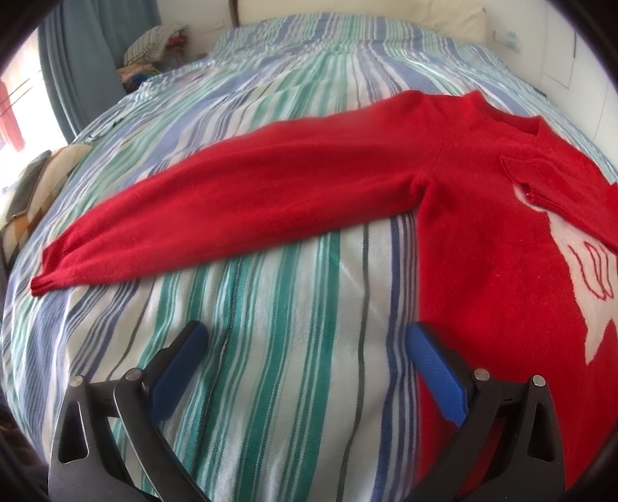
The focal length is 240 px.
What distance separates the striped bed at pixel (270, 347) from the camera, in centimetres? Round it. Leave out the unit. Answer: 9
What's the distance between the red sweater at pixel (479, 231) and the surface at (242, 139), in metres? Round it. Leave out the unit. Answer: 0.17
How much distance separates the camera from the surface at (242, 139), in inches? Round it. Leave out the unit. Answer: 7
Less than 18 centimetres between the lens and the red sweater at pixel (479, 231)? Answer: yes
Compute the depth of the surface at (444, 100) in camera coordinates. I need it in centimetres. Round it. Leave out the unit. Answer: 20
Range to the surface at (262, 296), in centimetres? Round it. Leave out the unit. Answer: 10
